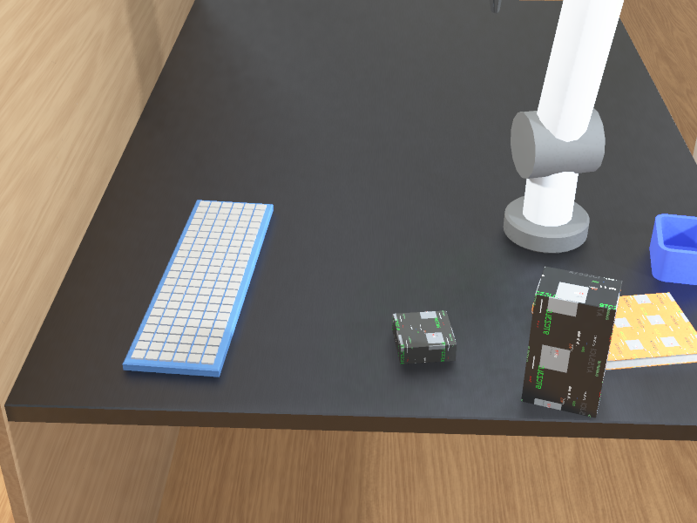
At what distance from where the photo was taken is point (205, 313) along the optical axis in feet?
4.721

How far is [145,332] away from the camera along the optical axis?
140.5 cm

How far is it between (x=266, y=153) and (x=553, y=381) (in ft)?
2.644

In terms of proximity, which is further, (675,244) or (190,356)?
(675,244)

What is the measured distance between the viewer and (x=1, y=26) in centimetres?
126.1

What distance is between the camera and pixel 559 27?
1413 millimetres

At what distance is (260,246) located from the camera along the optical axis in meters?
1.607

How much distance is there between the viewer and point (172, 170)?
1823mm

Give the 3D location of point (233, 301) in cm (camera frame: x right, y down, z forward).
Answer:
(-16.6, 5.7, 146.4)

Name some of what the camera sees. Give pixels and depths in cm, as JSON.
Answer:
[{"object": "keyboard", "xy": [201, 291], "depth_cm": 148.3}]

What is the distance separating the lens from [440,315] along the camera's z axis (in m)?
1.417

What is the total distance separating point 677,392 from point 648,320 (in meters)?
0.136

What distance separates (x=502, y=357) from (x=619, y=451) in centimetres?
119.0

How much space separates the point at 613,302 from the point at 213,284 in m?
0.591

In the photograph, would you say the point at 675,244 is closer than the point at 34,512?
No

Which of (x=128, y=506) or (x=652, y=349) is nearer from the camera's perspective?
(x=652, y=349)

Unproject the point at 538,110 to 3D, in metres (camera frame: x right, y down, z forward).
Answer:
(0.285, -0.226, 1.522)

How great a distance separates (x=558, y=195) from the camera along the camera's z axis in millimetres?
1574
